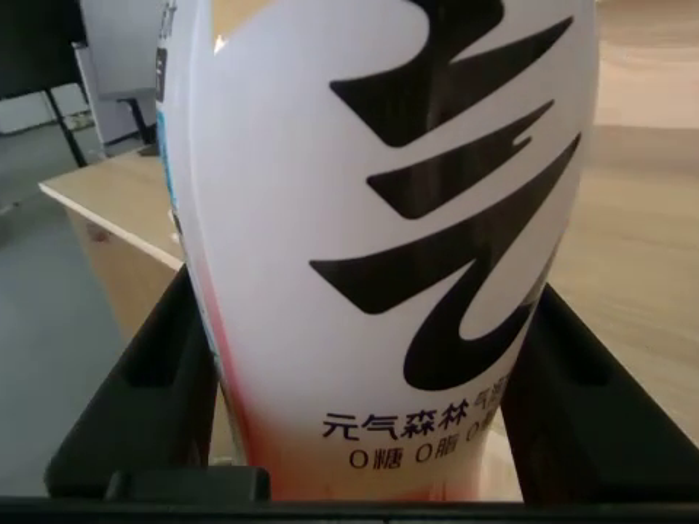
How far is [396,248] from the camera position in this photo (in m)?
0.064

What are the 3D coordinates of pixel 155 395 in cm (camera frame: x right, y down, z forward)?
(-3.1, 2.2, 7.5)

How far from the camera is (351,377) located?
0.073 metres

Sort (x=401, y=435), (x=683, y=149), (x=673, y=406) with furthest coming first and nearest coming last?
(x=683, y=149)
(x=673, y=406)
(x=401, y=435)

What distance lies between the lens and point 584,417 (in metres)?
0.075

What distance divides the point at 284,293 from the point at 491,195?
3.1cm

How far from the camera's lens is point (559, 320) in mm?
98

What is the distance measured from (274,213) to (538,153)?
35mm

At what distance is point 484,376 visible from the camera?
0.081m

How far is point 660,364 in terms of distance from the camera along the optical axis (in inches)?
10.93

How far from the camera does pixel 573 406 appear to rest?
78mm

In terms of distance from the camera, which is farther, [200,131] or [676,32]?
[676,32]

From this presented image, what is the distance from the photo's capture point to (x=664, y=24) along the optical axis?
536 mm

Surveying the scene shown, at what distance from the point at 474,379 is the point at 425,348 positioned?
1.3cm

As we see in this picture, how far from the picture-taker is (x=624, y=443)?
0.072 meters

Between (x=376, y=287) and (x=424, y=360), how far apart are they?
0.016 m

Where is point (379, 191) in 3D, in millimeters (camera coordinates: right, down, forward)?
(4, -9, 60)

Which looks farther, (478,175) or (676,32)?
(676,32)

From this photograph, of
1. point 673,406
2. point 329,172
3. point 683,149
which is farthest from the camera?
point 683,149

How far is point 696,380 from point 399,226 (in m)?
0.276

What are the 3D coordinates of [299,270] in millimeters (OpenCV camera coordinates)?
(-7, 1, 65)

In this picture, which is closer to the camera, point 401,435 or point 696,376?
point 401,435
